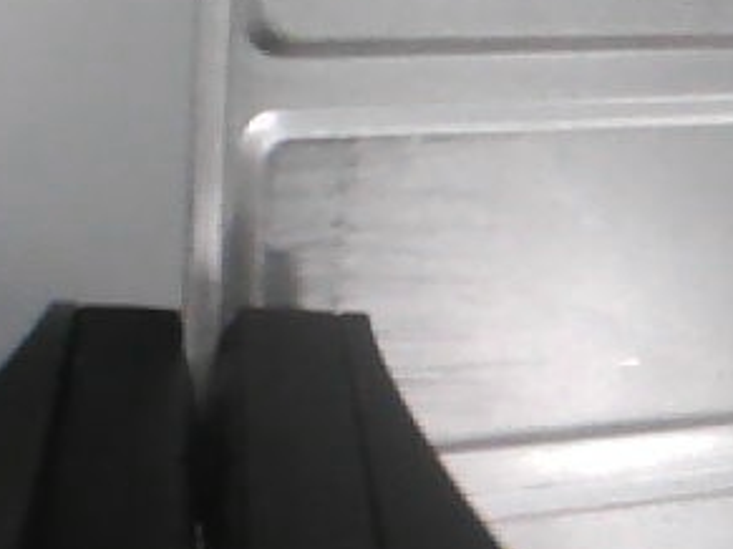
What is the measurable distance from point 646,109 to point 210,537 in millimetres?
88

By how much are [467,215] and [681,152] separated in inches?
1.19

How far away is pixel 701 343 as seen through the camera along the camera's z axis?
178 millimetres

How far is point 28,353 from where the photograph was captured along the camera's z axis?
0.10m

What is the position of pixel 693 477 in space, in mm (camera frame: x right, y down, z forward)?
(43, 27, 183)

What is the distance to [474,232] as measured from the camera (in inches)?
6.21

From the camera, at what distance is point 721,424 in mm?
182

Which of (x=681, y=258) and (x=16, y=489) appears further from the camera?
(x=681, y=258)

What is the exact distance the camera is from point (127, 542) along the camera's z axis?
0.09m

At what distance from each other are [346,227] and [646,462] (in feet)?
0.19

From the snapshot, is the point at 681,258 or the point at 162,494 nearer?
the point at 162,494

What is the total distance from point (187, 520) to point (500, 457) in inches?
3.34

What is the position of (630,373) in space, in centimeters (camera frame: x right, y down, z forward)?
(3.4, 1.3, 17.6)

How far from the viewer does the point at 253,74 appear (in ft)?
0.44

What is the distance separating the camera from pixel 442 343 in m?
0.16

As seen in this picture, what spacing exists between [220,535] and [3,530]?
20 millimetres

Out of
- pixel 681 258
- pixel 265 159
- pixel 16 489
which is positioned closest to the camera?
pixel 16 489

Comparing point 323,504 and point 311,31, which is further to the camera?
point 311,31

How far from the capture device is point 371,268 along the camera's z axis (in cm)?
15.1

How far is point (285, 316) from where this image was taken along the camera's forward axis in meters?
0.11

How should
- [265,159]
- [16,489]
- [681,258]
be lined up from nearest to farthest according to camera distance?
1. [16,489]
2. [265,159]
3. [681,258]

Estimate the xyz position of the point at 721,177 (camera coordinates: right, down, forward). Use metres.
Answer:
(0.045, -0.013, 0.169)

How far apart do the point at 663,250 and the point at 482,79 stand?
0.125ft
